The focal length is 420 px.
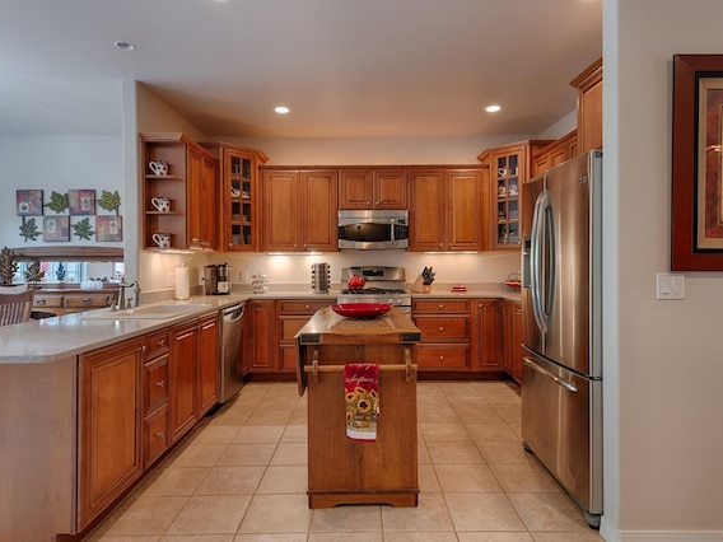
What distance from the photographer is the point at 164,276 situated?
4065 millimetres

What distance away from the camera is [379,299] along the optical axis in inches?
179

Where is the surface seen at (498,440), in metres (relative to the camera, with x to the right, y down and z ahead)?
(0.99, 1.23, 3.08)

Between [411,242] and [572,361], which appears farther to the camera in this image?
[411,242]

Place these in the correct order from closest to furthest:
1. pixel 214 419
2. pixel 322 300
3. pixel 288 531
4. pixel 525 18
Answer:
1. pixel 288 531
2. pixel 525 18
3. pixel 214 419
4. pixel 322 300

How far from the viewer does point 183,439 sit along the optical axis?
3.09m

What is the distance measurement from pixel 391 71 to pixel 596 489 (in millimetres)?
3114

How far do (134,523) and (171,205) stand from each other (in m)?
2.54

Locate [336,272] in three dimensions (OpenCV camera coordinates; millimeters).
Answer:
(-309, 24, 5218)

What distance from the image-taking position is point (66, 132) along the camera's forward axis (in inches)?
201

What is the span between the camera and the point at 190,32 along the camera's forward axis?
9.27ft

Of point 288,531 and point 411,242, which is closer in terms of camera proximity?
point 288,531

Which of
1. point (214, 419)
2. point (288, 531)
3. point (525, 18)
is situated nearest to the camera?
point (288, 531)

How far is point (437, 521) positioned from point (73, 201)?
5527 mm

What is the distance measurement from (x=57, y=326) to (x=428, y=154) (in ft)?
13.7

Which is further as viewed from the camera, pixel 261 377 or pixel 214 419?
pixel 261 377

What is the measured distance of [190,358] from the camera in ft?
10.1

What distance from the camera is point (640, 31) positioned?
189cm

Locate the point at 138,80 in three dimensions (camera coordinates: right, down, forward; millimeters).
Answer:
(-1900, -1617, 3569)

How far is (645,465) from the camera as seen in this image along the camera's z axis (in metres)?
1.91

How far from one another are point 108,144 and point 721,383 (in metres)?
6.25

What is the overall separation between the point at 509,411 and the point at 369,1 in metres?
3.30

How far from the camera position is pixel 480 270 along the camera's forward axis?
5230mm
